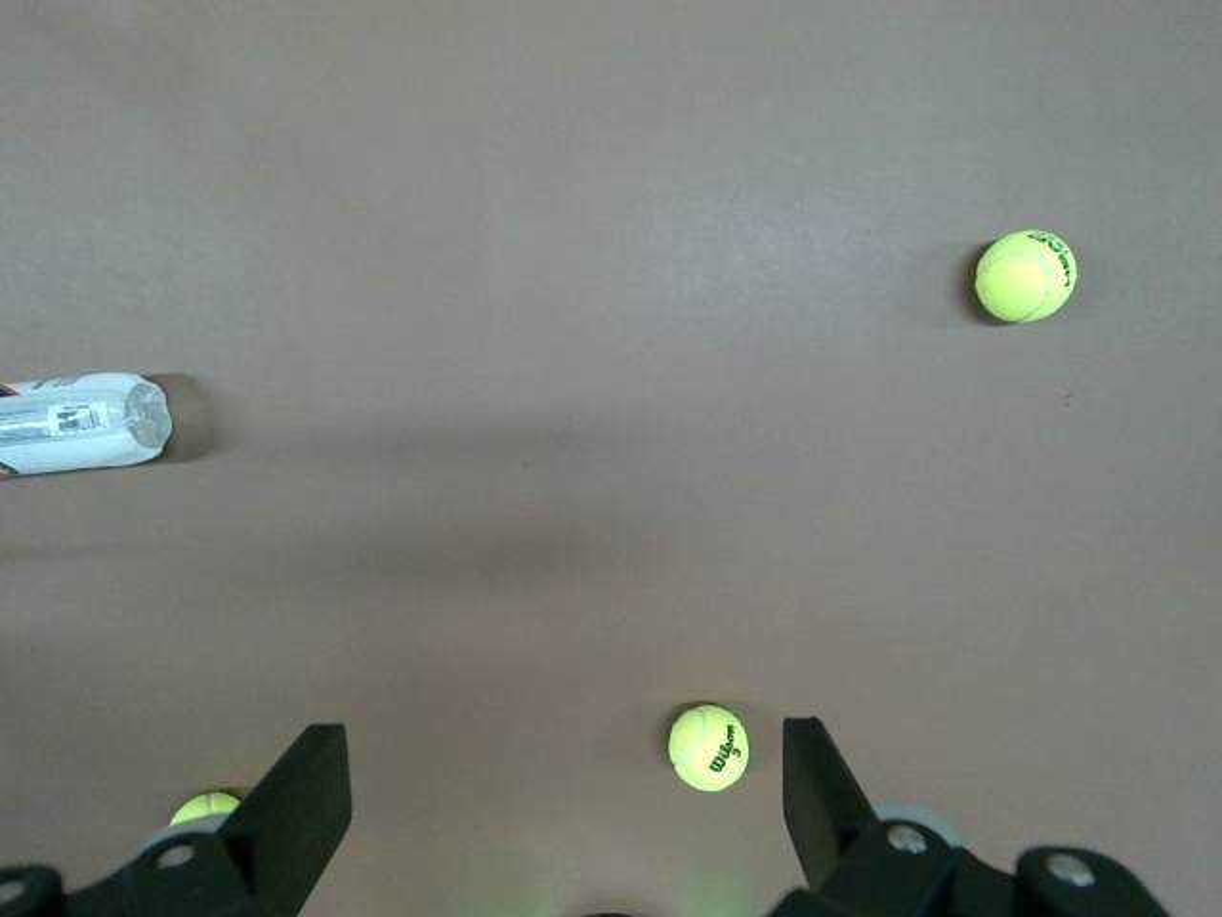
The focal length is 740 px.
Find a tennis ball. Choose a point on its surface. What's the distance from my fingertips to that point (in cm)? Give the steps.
Where the fingertips would meet: at (567, 730), depth ≈ 16.4 cm
Tennis ball: at (1028, 268), depth ≈ 53.3 cm
Ahead = object depth - fingertip depth = 53.3 - 16.4 = 36.9 cm
Right of the fingertips ≈ 31.0 cm
Down from the fingertips ≈ -20.0 cm
Distance = sqrt(ahead^2 + right^2 + down^2) = sqrt(36.9^2 + 31.0^2 + (-20.0)^2) = 52.2 cm
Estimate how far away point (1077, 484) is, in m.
0.615
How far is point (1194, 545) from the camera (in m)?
0.621
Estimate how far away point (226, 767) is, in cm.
70.0
